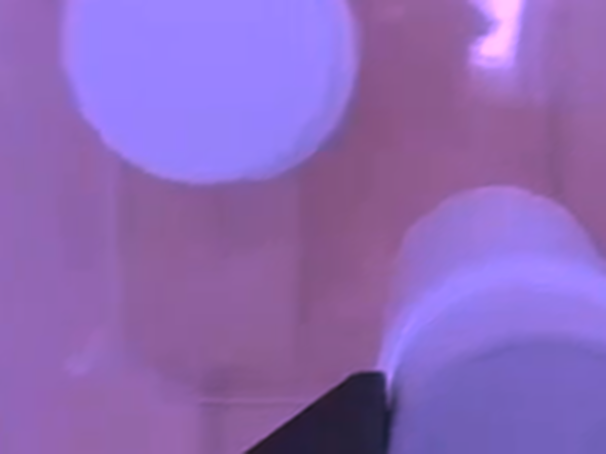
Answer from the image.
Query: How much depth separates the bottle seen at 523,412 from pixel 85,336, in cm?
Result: 11.0cm
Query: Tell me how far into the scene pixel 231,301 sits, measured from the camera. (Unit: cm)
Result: 20.4cm
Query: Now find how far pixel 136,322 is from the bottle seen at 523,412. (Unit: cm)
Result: 12.5cm
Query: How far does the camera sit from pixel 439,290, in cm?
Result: 11.4cm
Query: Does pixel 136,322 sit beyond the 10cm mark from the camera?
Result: yes
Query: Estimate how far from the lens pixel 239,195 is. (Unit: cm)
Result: 19.9cm
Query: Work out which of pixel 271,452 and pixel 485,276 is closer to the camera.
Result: pixel 271,452
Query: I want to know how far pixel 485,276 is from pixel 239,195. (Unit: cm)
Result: 9.7cm
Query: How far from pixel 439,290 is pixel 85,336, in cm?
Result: 11.7cm
